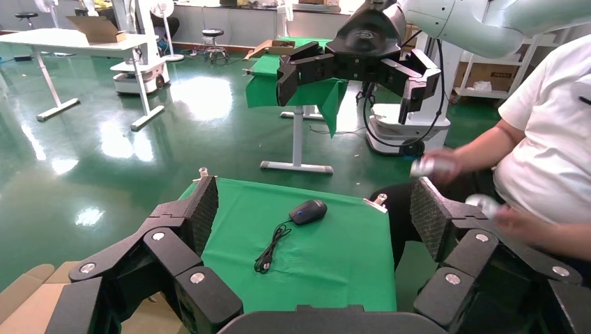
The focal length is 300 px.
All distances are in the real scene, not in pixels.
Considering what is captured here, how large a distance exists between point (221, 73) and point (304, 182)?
3.037 meters

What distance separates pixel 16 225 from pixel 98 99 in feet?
7.199

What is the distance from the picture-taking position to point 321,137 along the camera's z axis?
3137 millimetres

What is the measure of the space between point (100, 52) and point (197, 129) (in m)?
1.068

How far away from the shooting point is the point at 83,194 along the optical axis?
2219 mm

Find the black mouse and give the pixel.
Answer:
(309, 211)

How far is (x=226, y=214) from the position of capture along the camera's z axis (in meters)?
0.824

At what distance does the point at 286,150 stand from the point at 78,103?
103.38 inches

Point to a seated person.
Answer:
(544, 160)

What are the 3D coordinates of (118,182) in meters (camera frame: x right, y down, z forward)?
(-1.387, 0.094, 2.357)

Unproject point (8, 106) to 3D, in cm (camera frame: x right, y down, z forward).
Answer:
(-320.7, -72.2, 335.8)

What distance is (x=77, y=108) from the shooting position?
3.403 metres

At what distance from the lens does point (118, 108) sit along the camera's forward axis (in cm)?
349.4

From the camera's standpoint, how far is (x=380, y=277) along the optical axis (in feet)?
2.205

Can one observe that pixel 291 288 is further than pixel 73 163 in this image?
No

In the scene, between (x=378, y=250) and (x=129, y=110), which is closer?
(x=378, y=250)

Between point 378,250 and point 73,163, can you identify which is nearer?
point 378,250

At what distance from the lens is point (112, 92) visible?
387.0 cm

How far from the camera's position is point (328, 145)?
2.991 metres
